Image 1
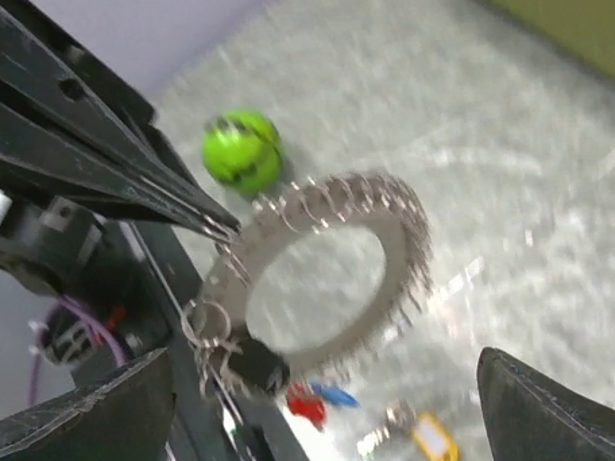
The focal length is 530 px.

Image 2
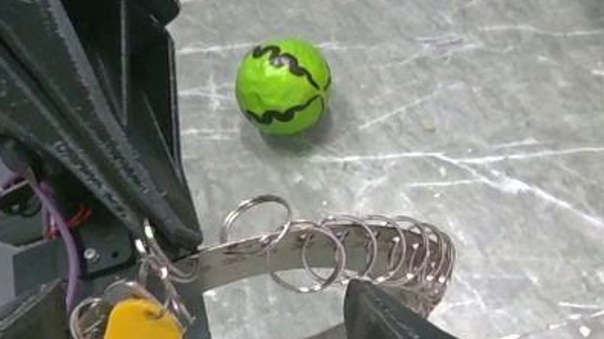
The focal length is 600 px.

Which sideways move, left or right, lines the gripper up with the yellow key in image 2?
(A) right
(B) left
B
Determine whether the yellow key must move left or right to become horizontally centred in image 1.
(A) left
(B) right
A
